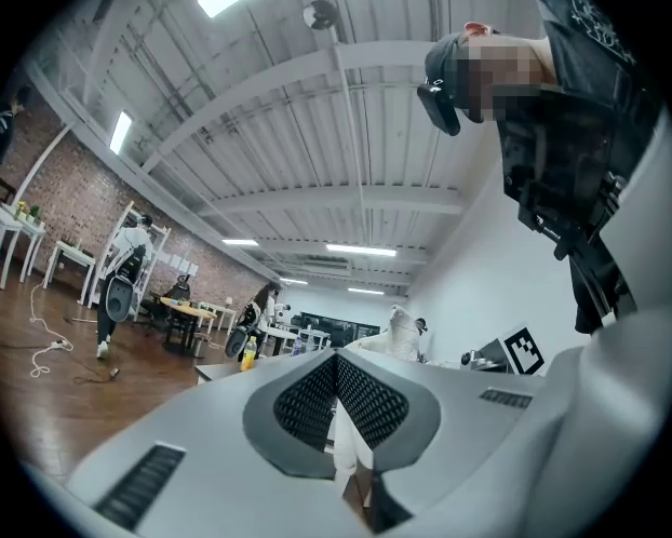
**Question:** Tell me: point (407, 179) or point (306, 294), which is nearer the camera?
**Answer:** point (407, 179)

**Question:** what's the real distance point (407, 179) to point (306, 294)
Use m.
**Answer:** 4.76

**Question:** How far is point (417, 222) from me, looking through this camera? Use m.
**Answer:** 2.71

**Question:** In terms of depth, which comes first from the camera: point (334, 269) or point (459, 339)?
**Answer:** point (459, 339)

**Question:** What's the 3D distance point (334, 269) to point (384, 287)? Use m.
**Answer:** 1.78

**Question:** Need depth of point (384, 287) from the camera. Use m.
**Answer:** 5.22

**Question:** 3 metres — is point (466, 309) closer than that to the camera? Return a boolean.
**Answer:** True

